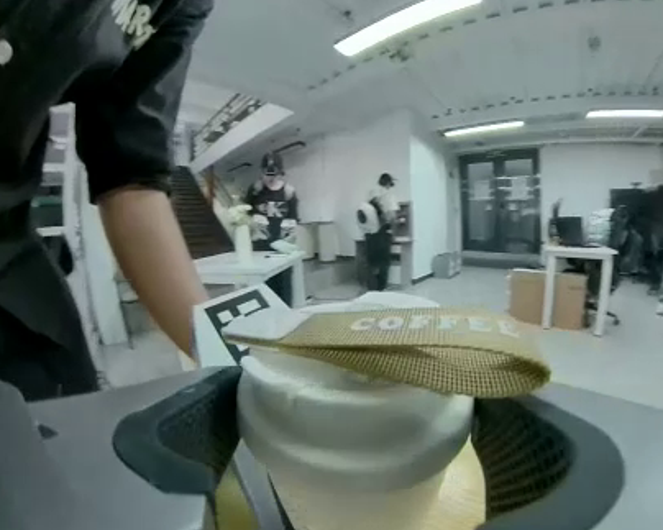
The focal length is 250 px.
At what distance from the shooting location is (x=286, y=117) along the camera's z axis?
12.013 ft

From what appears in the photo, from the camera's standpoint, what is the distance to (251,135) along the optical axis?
4408 mm

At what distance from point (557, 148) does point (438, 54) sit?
3.43 m

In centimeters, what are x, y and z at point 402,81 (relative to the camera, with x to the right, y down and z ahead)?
(86.2, -231.9, 257.9)

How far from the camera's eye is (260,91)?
9.094ft

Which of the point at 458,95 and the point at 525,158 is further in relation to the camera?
the point at 525,158

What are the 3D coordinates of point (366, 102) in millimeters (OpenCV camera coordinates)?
(486, -2404, 3218)

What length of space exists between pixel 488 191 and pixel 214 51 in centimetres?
535.6

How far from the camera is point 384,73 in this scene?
2.45 m

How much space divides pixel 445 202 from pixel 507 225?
4.790ft

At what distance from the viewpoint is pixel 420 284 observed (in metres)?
3.97

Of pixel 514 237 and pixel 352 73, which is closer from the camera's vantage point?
pixel 352 73

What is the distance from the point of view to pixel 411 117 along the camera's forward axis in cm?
342.9

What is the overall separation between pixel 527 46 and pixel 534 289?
2430mm

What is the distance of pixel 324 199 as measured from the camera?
481.2 cm

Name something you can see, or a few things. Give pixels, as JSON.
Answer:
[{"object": "strap", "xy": [409, 350]}]

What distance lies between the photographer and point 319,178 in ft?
15.86
